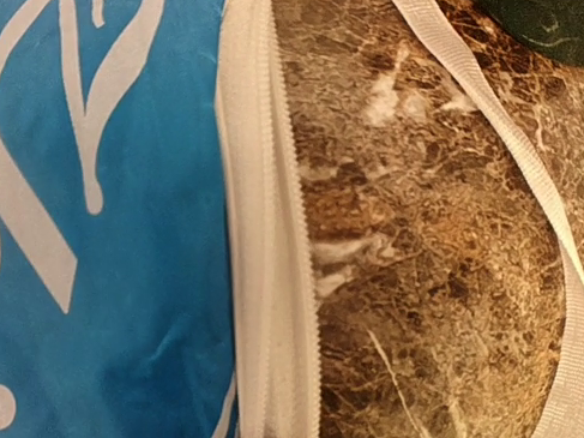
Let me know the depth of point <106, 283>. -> Point <106, 283> sits about 74 mm away.
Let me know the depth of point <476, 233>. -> Point <476, 233> sits about 106 mm away.
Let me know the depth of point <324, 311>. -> Point <324, 311> sits about 99 mm away.
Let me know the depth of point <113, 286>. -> Point <113, 286> sits about 74 mm away.
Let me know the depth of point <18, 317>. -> Point <18, 317> sits about 67 mm away.
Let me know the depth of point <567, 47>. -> Point <567, 47> sits about 106 mm away.
